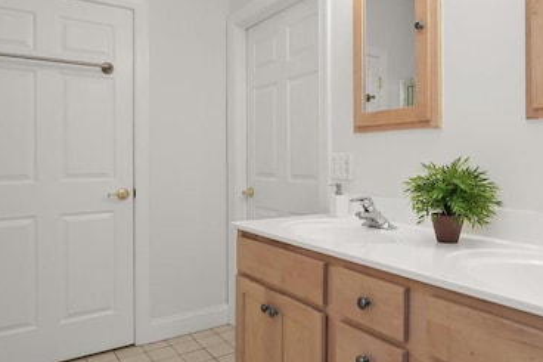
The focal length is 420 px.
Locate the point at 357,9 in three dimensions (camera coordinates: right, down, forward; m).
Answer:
(0.38, -0.74, 1.76)

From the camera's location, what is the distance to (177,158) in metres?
2.72

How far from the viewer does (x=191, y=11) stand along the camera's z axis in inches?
106

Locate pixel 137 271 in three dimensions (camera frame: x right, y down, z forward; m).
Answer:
(-0.79, 0.53, 2.62)

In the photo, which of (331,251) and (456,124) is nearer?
(331,251)

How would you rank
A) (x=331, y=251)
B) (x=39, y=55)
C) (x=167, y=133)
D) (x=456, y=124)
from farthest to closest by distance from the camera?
(x=167, y=133)
(x=39, y=55)
(x=456, y=124)
(x=331, y=251)

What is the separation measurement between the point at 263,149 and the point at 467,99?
4.72 ft

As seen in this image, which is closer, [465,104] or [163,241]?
[465,104]

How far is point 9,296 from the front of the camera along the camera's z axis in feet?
7.53

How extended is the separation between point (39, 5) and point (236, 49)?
1139 millimetres

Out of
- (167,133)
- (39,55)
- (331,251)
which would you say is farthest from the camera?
(167,133)

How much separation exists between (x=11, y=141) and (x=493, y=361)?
2.34 m

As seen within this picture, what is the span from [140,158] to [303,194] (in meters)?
1.02

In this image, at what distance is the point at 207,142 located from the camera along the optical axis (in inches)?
111

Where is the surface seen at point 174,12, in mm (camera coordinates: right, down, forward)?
(-614, -1080, 2649)

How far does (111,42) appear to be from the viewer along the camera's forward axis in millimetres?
2465

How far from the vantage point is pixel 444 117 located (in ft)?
4.77

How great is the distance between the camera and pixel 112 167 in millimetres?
2515

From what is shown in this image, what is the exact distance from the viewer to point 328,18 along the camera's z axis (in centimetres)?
194

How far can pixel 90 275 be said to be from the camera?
2.50m

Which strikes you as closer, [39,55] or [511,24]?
[511,24]

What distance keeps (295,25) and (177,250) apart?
1.56 meters

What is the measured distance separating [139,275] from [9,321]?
0.66 metres
